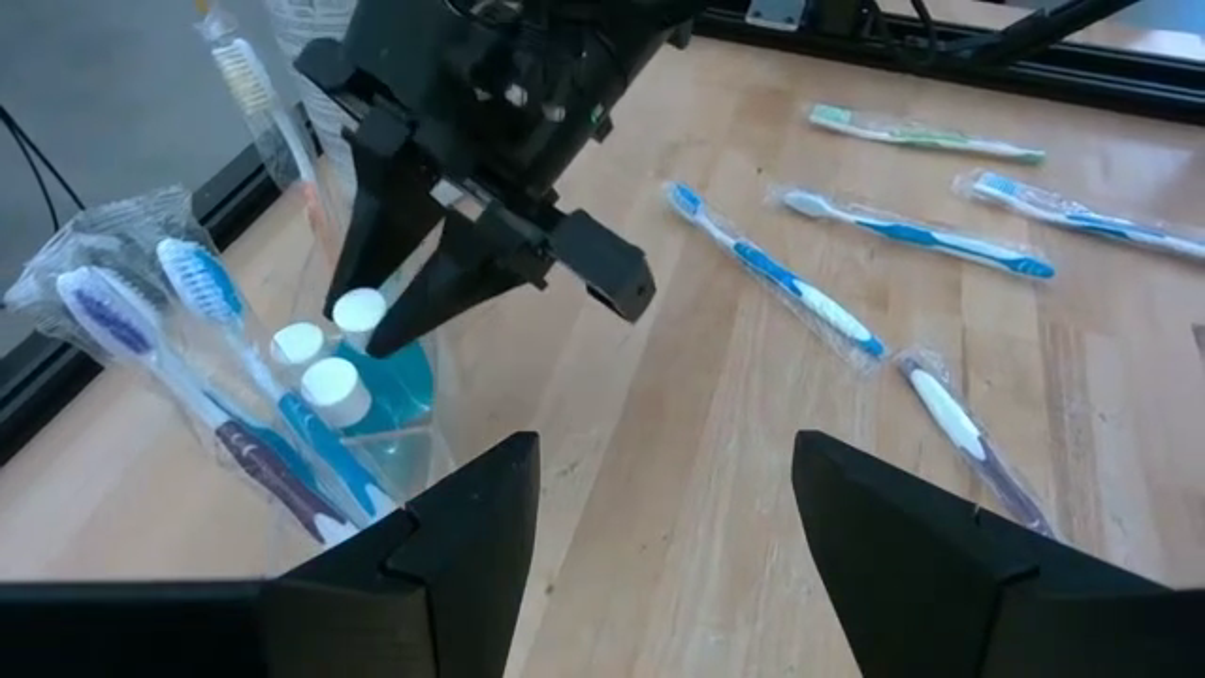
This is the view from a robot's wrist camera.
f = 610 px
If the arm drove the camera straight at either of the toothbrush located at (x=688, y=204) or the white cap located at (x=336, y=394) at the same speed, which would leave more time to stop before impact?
The toothbrush
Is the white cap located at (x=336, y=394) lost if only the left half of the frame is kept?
No
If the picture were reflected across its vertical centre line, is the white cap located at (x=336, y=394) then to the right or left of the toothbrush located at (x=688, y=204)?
Right
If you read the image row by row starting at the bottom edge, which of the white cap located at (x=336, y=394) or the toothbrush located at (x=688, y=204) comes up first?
The white cap
